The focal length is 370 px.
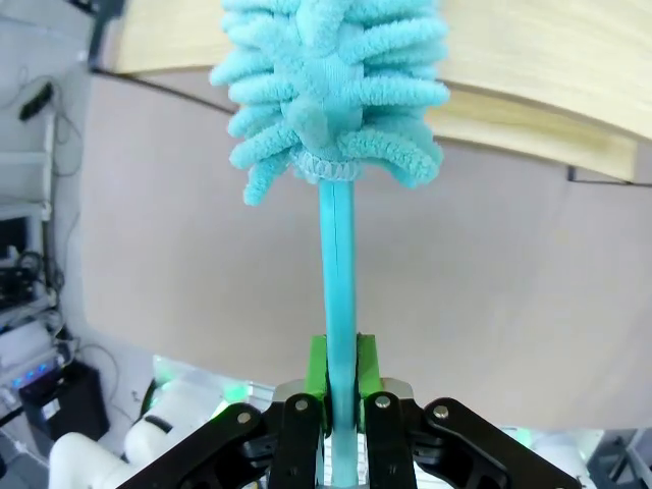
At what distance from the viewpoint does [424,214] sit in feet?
1.574

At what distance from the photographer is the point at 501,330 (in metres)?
0.490

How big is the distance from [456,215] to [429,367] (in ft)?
0.741

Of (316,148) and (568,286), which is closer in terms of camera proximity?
(316,148)

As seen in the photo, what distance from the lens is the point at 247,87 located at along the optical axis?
0.118 m

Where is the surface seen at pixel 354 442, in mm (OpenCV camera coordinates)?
(9, 71, 125)

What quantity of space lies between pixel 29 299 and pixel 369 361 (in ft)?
7.254

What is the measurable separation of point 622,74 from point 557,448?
2.576 ft

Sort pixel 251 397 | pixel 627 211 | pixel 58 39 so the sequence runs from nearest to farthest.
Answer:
pixel 627 211 → pixel 251 397 → pixel 58 39

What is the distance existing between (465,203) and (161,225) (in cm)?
45.9

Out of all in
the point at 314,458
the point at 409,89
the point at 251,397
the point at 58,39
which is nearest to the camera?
the point at 314,458

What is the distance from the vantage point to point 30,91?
158.7cm

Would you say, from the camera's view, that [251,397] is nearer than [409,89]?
No

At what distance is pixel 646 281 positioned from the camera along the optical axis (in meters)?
0.430

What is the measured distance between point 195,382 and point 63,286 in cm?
157.5

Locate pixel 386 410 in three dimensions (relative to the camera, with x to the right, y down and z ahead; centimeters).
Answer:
(1.7, 4.7, 10.2)

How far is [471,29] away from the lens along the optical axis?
12.7cm

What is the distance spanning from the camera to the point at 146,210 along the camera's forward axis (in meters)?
0.553

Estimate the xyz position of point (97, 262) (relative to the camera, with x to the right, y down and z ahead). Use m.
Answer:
(-0.435, 0.020, 0.595)

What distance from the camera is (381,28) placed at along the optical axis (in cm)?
10.0

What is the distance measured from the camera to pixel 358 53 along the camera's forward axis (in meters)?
0.102

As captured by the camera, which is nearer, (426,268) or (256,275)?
(426,268)

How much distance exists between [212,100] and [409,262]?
37.0cm
